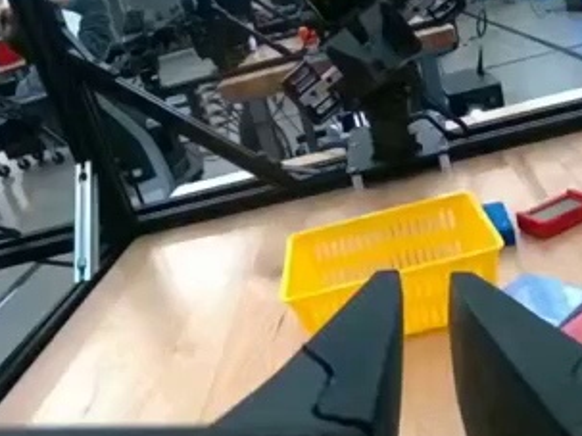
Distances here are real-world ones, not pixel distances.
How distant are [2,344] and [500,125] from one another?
1.983ft

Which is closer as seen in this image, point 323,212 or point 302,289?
point 302,289

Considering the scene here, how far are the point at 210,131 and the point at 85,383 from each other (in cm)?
35.6

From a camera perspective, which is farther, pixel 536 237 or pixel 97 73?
pixel 97 73

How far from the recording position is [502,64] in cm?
418.8

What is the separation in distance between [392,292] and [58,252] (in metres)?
0.827

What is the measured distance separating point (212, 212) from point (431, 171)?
280 millimetres

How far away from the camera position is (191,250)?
28.70 inches

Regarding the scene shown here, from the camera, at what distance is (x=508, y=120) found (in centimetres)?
77.1

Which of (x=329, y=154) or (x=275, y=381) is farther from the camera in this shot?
(x=329, y=154)

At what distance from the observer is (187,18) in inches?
93.37

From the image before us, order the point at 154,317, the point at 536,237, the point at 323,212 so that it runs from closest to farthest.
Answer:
the point at 536,237
the point at 154,317
the point at 323,212

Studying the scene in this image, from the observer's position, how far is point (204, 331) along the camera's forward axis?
0.539 meters

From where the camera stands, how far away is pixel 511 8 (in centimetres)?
515.8

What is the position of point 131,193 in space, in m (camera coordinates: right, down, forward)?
(-0.201, -0.033, 0.834)

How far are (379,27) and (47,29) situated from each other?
0.411m

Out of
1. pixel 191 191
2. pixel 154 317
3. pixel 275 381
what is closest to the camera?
pixel 275 381

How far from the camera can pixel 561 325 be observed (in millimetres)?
351

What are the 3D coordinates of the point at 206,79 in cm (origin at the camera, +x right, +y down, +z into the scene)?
(-28.8, -48.7, 222.3)

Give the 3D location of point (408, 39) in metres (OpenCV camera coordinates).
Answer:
(0.106, -0.161, 0.544)

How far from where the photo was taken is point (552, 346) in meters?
0.072

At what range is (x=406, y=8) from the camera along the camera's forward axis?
555 millimetres

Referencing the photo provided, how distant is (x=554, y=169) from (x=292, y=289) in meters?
0.343
